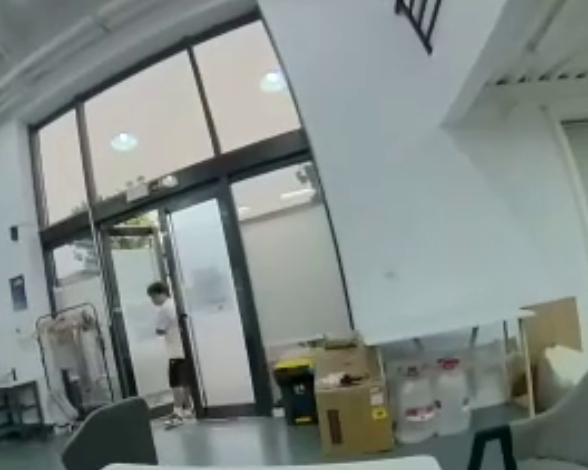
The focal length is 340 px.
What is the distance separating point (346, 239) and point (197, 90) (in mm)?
2313

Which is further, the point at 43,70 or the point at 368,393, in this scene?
the point at 43,70

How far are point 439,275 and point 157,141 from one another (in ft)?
10.22

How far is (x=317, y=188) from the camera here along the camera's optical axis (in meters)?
3.40

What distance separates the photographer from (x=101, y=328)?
3.05 metres

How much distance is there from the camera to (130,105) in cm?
378.8

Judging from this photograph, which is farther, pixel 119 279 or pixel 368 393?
pixel 119 279

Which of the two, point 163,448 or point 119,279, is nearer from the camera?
point 163,448

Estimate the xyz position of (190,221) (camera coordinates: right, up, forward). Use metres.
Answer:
(-1.049, 0.165, 3.450)

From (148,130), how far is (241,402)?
3.19m

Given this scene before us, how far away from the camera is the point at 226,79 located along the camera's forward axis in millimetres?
3699

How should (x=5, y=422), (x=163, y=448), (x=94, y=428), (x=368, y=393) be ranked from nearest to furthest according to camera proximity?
(x=94, y=428), (x=368, y=393), (x=163, y=448), (x=5, y=422)

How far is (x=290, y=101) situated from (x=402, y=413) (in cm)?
297.4

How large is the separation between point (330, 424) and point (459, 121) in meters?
2.71

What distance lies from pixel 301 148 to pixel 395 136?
84.7 cm

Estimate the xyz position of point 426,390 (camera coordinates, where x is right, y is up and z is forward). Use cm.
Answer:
(95.0, -98.7, 220.4)

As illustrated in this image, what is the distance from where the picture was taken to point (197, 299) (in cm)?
328.8

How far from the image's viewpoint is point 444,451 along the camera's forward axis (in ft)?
6.29

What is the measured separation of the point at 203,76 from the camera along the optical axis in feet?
12.25

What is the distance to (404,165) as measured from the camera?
3.10 meters

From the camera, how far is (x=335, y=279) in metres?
3.23

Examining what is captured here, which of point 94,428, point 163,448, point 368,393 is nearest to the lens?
point 94,428

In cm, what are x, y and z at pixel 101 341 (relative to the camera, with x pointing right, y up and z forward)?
(-195.1, -106.5, 296.2)
